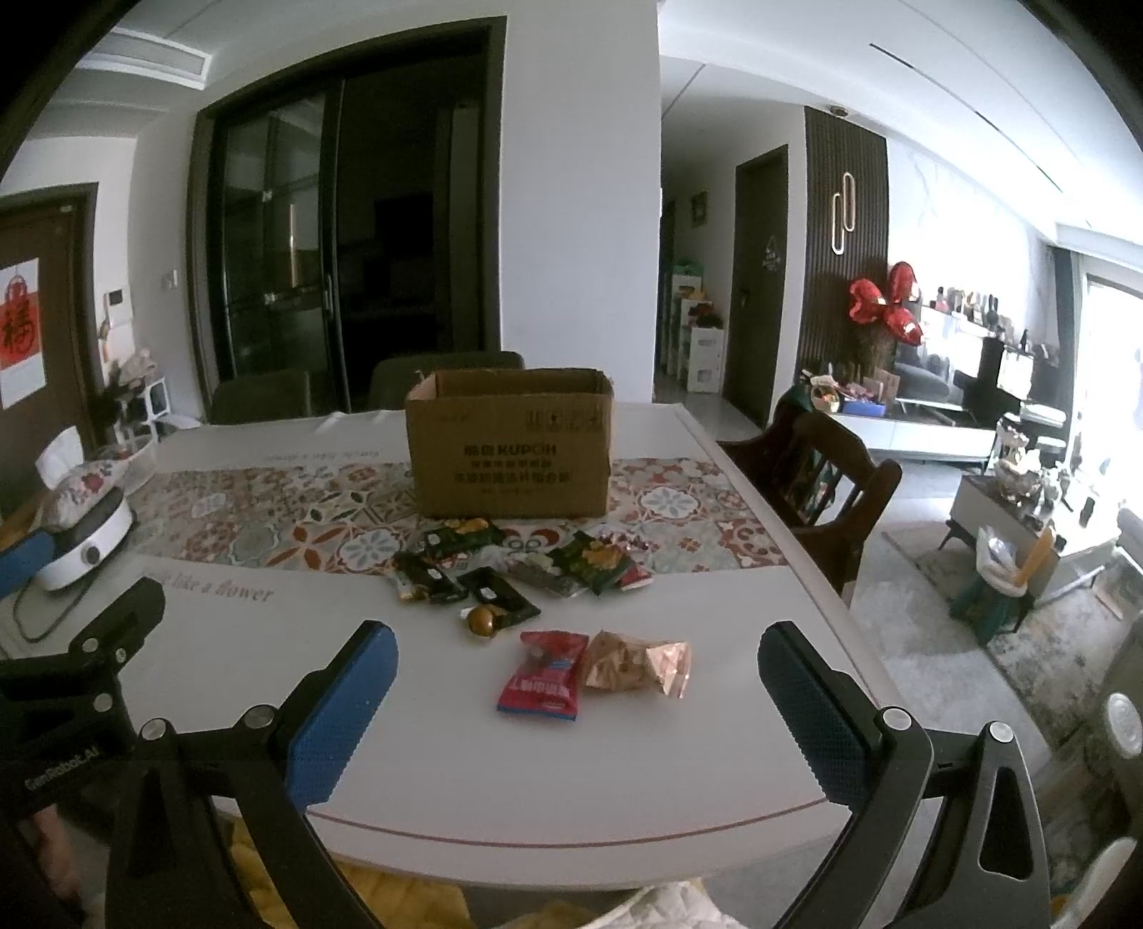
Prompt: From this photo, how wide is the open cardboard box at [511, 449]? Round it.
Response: 0.23 m.

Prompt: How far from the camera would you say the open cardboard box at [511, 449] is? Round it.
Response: 0.48 m.

